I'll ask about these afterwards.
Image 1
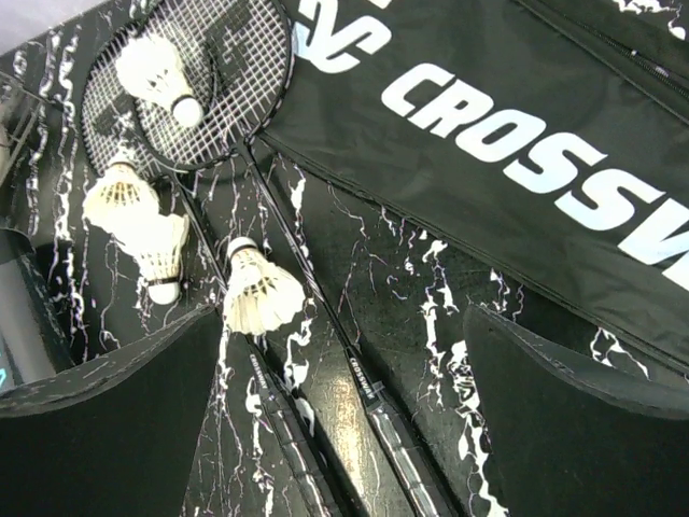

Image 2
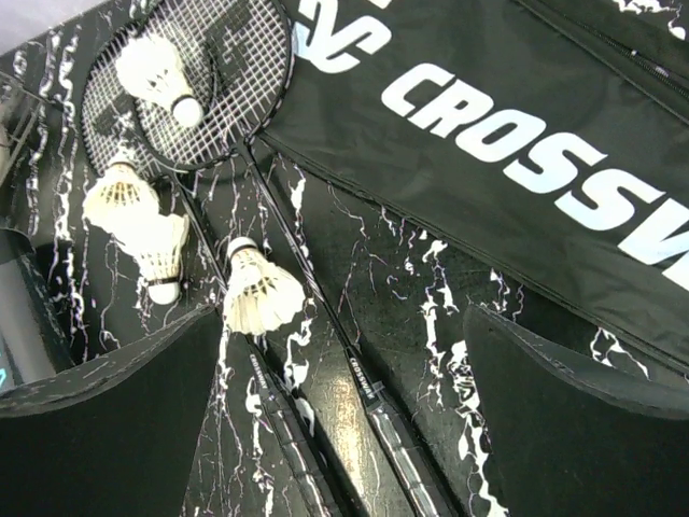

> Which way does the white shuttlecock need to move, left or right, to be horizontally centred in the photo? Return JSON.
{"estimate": "right"}
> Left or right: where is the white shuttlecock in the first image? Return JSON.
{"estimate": "left"}
